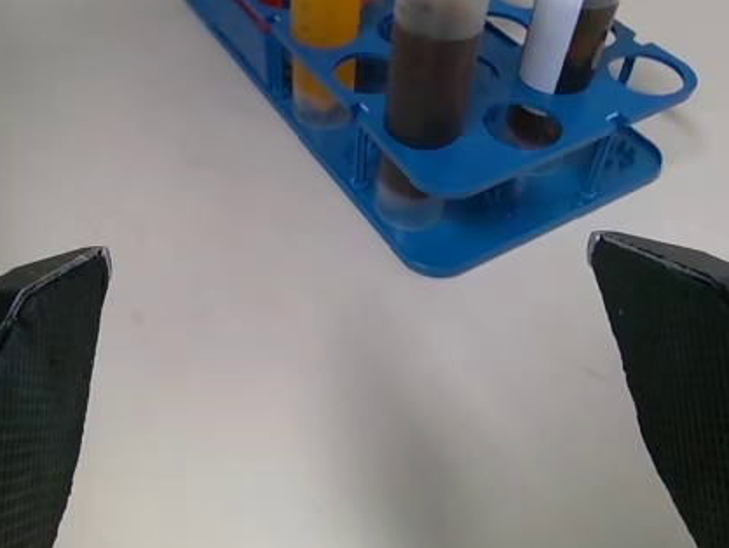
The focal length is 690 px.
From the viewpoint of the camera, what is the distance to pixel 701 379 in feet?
0.263

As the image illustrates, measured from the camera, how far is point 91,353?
89 millimetres

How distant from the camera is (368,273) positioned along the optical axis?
25.7 cm

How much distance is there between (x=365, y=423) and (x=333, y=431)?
0.010m

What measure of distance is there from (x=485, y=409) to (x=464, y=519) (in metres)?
0.036

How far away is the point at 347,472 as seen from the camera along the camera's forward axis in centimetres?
20.9

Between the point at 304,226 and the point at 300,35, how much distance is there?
0.077 metres

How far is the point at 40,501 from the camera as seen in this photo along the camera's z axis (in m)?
0.072

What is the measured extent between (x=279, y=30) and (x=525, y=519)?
0.659 feet

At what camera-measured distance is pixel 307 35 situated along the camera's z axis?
0.269 meters

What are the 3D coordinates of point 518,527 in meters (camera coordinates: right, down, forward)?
(0.042, 0.069, 0.199)

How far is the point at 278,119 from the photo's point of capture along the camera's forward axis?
1.014 ft

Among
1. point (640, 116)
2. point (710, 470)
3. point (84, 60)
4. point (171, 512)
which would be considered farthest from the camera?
point (84, 60)

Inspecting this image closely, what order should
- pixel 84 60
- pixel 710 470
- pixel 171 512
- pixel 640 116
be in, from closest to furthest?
pixel 710 470 < pixel 171 512 < pixel 640 116 < pixel 84 60

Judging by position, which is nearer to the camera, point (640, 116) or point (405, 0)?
point (405, 0)

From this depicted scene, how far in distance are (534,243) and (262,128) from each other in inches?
5.00

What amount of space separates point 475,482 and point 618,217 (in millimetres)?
132

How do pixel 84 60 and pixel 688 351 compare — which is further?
pixel 84 60

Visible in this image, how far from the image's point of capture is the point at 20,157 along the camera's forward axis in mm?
281

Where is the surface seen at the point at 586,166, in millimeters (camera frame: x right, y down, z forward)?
(92, -45, 292)

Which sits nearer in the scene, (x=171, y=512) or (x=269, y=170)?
(x=171, y=512)

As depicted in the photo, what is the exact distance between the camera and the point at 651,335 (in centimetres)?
9.0

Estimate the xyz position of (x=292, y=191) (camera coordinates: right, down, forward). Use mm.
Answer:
(-29, -34, 281)
